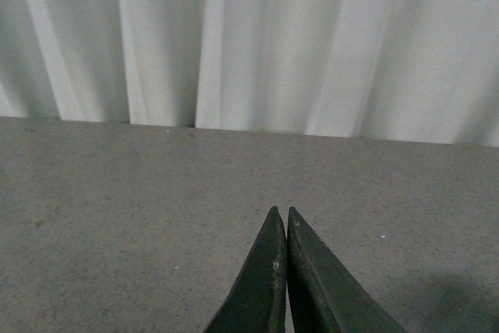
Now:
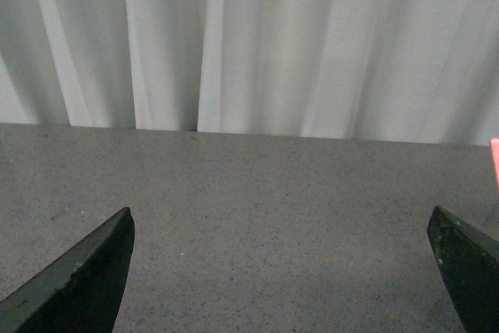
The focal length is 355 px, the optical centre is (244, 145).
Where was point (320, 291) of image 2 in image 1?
hidden
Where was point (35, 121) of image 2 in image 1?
[22, 113]
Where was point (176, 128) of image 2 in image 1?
[173, 123]
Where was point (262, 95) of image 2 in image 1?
[265, 90]
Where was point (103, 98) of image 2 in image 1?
[95, 91]
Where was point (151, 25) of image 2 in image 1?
[145, 13]
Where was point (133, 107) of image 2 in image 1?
[127, 100]
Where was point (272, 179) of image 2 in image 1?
[274, 182]
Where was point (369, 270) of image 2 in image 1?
[379, 288]
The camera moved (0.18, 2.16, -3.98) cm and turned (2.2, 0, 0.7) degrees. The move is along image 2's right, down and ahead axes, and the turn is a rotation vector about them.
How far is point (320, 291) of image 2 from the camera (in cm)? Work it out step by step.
Same point in image 1: hidden, so can't triangulate
Depth by eye: about 39.5 cm
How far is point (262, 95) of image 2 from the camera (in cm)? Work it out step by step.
Same point in image 1: (265, 90)
Lens distortion: small
Without the rotation = (265, 90) rotated by (-2.2, 0, -0.7) degrees = (264, 104)
Shift in y = 104 - 95 = 9 px, too small to triangulate
Depth by eye: about 67.9 cm
